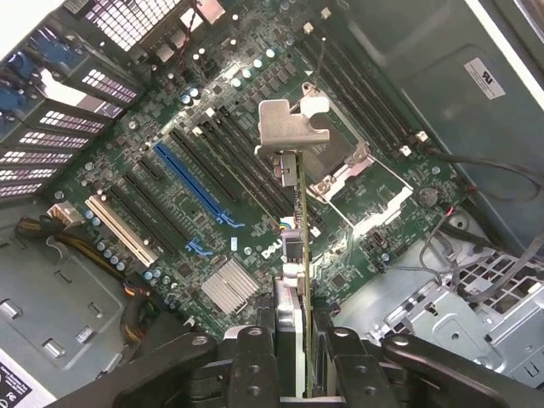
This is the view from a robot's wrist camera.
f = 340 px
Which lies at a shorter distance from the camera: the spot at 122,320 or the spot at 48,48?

the spot at 48,48

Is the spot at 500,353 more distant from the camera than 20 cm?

yes

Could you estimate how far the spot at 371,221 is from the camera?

roughly 29.0 cm

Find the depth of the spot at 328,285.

roughly 34.6 cm

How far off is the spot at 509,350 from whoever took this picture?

roughly 27.6 cm

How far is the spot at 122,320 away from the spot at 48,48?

roughly 20.3 cm

